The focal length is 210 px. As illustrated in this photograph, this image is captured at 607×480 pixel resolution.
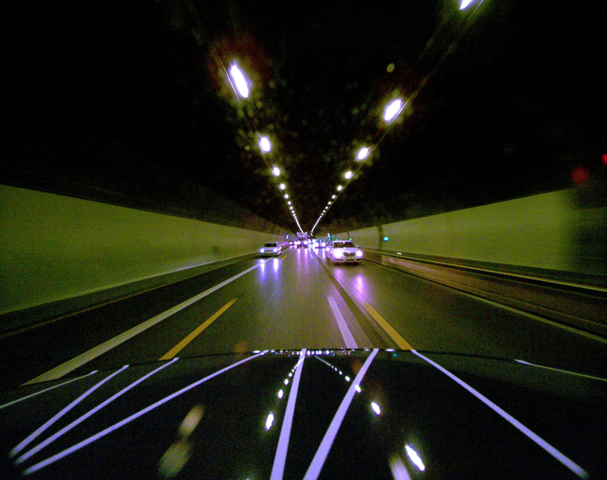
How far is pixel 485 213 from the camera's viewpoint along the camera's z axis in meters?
11.2

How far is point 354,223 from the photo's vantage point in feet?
124

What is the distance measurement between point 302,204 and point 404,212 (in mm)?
21490

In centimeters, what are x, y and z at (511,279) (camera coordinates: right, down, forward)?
(758, 134, 782)

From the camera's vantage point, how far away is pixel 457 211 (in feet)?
42.9

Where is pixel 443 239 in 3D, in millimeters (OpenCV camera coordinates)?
(9702, -225, 14922)

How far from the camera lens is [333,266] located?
12927 mm

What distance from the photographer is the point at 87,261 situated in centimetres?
699

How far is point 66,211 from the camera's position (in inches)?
247

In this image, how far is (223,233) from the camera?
1864 centimetres

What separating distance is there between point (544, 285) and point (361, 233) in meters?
29.9

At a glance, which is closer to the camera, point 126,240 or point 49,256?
point 49,256

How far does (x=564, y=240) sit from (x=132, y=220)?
16701mm

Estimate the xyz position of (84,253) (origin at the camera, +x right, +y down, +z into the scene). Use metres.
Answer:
(-7.15, 0.38, 6.91)

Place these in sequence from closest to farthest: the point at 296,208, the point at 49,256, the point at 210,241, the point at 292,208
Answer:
the point at 49,256
the point at 210,241
the point at 292,208
the point at 296,208

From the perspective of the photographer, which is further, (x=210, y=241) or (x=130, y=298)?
(x=210, y=241)

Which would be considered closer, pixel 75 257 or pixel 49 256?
pixel 49 256

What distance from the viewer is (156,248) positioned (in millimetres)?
10290

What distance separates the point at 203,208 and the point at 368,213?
2086 cm

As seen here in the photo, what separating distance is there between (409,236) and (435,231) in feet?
12.6

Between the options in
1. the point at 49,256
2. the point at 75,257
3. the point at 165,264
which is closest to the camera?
the point at 49,256

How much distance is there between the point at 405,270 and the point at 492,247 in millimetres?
5720

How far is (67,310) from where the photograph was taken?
18.2 ft
